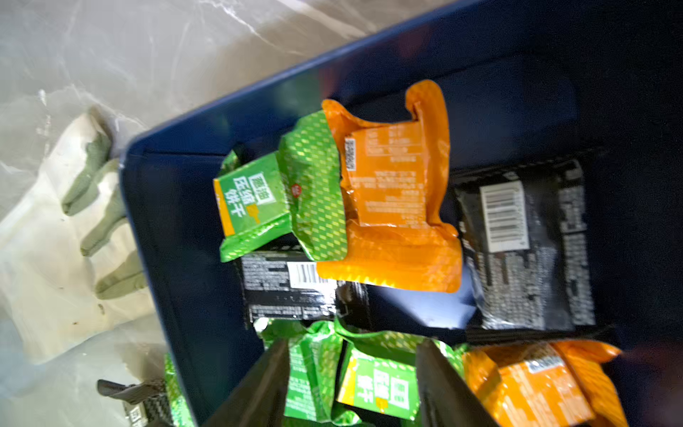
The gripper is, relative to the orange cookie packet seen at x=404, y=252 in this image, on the left.
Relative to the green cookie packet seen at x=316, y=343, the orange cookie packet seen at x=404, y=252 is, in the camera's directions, 4.4 cm right, 4.9 cm up and 1.7 cm back.
